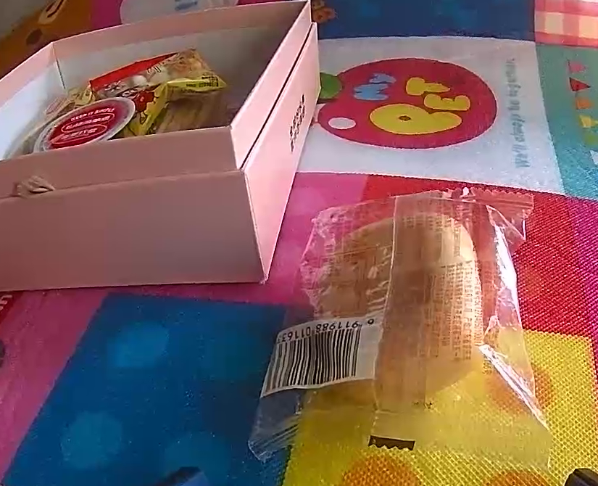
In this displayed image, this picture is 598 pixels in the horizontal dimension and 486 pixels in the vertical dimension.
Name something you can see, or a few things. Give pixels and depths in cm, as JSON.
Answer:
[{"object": "box", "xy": [103, 220], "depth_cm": 21.1}, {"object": "wrapped bread packet", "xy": [407, 307], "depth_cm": 15.0}]

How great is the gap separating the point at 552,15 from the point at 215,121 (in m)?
0.27

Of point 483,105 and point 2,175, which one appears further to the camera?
point 483,105

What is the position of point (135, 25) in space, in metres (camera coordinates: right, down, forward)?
(-0.118, -0.156, 0.351)

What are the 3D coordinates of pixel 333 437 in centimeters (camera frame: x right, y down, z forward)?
(1.0, 5.9, 15.8)

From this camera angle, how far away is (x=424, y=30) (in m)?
0.40

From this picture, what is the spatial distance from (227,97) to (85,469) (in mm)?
243

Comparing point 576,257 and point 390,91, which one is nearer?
point 576,257

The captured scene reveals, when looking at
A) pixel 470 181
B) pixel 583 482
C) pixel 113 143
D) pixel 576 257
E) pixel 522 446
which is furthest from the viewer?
pixel 470 181

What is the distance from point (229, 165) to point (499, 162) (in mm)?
157

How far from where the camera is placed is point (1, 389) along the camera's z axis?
19.1cm

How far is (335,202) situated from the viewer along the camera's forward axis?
25.7 centimetres

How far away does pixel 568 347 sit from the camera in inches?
6.84

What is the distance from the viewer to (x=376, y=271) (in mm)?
164

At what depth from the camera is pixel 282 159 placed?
24.7 centimetres

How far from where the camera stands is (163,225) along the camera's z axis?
20.9 centimetres

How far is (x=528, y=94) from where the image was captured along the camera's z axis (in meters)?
0.34

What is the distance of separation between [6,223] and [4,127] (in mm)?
139
